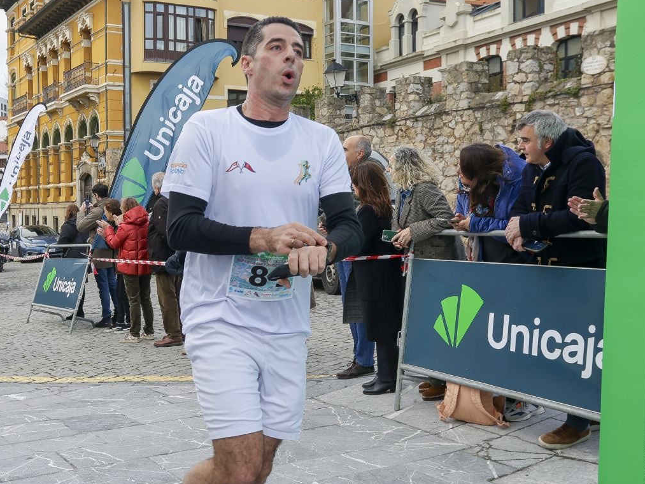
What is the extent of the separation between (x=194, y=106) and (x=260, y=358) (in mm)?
8388

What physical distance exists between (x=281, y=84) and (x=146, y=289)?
780 cm

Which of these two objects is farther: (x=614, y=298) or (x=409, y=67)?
(x=409, y=67)

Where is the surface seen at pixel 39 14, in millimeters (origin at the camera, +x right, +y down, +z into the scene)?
(-14754, -11898, 42739)

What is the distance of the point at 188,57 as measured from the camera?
35.7ft

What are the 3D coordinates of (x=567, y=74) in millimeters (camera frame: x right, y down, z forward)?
(4390, -3025, 15596)

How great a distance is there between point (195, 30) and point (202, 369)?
3689 centimetres

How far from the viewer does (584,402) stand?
180 inches

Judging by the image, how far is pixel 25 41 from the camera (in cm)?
5061

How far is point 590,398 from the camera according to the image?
4.54 meters

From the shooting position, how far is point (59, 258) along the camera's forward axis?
40.4 feet

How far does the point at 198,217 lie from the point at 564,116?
1274 centimetres

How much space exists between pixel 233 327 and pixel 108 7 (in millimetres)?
37743

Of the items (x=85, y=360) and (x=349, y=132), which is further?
(x=349, y=132)

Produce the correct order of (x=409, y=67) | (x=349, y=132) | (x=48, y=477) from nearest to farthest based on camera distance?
(x=48, y=477) < (x=349, y=132) < (x=409, y=67)

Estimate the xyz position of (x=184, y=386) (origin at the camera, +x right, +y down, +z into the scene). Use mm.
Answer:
(-1164, 1217, 7033)

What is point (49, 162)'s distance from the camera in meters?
45.5

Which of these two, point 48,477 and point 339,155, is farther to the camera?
point 48,477

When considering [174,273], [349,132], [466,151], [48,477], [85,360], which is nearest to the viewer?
[174,273]

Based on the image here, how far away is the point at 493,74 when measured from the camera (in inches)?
695

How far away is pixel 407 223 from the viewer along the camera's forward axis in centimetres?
648

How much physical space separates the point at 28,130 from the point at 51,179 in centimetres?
3065

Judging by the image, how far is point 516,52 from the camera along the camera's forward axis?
1563 centimetres
